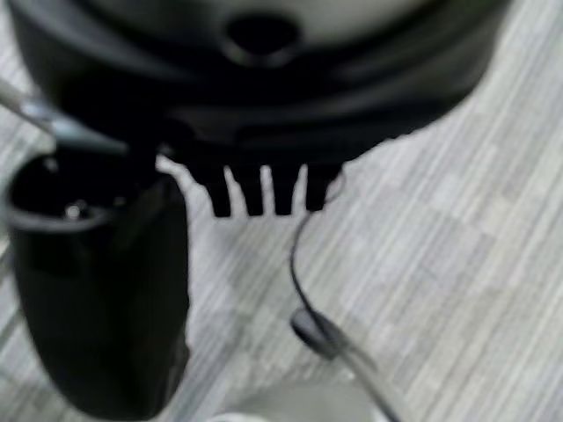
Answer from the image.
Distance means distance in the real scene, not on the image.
- distance the spot at pixel (548, 291) to the spot at pixel (416, 293): 23.8 cm
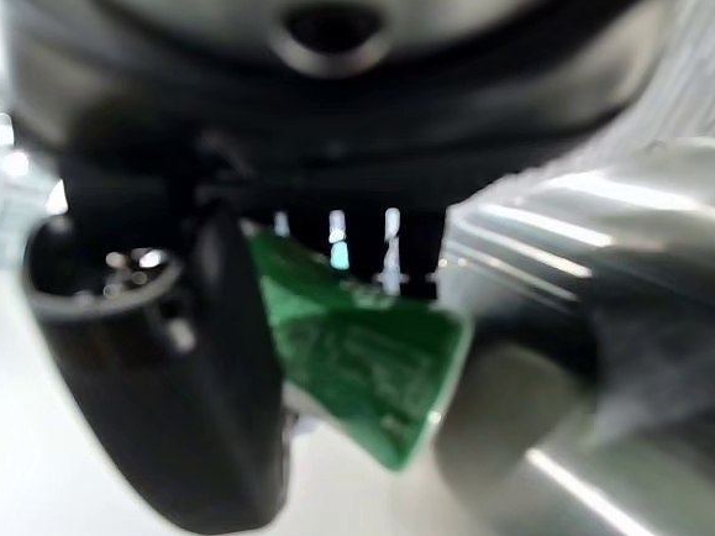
- distance the spot at pixel (108, 384) to the spot at pixel (583, 504): 11.0 cm
